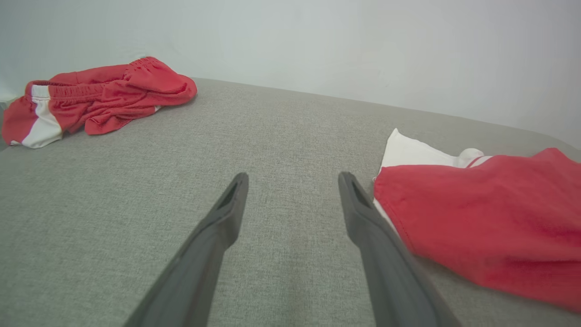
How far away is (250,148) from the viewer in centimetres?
26.6

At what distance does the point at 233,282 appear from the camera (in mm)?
162

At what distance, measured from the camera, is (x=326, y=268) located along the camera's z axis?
17.6cm

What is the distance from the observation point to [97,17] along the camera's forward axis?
547 mm

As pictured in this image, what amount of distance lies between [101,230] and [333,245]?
19.2 cm

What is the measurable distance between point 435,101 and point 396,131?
0.445 meters

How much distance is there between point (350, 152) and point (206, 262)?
0.795 feet

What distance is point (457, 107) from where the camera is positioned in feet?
2.135

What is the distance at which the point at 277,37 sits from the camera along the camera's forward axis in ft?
1.855

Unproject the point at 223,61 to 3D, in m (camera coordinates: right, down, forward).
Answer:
(-0.185, -0.310, 0.605)

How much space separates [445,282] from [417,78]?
23.85 inches

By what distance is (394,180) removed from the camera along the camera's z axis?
0.646ft

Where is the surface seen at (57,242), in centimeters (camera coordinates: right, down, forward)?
(-18.2, 5.4, 16.3)

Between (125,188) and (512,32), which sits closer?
(125,188)

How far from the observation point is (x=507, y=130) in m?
0.461

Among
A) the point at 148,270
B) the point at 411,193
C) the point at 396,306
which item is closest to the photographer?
the point at 396,306

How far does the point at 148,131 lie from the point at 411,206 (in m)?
0.306

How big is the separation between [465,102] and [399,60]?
0.253 meters

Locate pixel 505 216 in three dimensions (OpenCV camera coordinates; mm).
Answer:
(197, 39, 195)

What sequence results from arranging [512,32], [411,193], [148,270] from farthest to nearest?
[512,32] → [411,193] → [148,270]

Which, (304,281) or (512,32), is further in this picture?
(512,32)

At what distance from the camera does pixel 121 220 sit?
0.183 meters

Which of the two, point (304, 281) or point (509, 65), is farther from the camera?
point (509, 65)
